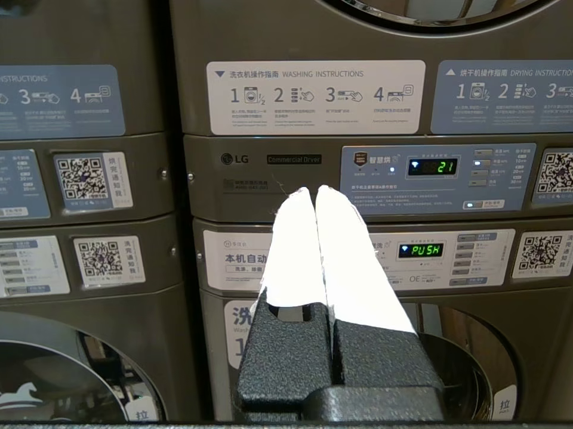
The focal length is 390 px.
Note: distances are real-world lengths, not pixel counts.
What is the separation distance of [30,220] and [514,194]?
28.19 inches

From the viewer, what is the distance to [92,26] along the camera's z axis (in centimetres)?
48.5

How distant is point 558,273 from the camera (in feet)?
2.149

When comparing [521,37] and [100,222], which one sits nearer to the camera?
[521,37]

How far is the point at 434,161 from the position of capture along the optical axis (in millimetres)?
540

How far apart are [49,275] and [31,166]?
0.176 m

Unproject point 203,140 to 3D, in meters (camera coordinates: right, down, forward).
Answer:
(-0.114, -0.103, 0.535)

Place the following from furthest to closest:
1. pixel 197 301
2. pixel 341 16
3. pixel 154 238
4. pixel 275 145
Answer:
pixel 197 301, pixel 154 238, pixel 275 145, pixel 341 16

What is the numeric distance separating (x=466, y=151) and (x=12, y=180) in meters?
0.636

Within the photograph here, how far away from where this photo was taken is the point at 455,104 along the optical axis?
51.2cm

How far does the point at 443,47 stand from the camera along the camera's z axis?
485 millimetres

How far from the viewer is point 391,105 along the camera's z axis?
1.670ft

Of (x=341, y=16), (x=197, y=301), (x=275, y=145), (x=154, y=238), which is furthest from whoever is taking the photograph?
(x=197, y=301)

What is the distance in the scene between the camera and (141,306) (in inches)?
25.44

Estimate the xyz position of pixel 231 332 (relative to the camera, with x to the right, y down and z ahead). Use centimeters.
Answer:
(-9.4, 20.1, 65.4)

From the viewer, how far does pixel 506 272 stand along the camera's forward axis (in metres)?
0.631

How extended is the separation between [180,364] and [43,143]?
443mm

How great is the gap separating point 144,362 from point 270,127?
1.580 ft

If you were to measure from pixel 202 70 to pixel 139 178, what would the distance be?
0.599 ft

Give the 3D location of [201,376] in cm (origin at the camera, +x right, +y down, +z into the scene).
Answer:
(-16.7, 32.0, 75.6)

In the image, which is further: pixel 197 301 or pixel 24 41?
pixel 197 301

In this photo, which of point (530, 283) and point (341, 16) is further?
point (530, 283)

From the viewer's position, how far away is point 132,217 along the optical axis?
0.584 meters
